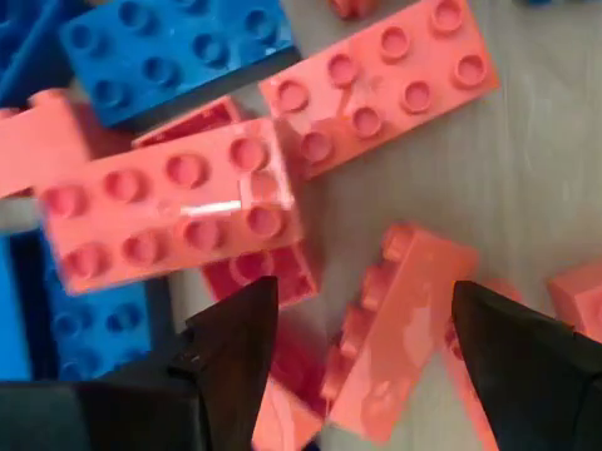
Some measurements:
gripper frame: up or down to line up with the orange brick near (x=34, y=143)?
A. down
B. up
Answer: B.
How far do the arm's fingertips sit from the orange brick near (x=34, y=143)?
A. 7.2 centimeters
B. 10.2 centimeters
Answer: B.
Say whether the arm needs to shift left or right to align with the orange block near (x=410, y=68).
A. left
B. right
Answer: B.
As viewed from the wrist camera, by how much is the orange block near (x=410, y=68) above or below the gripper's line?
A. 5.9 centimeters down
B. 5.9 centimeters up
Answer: B.
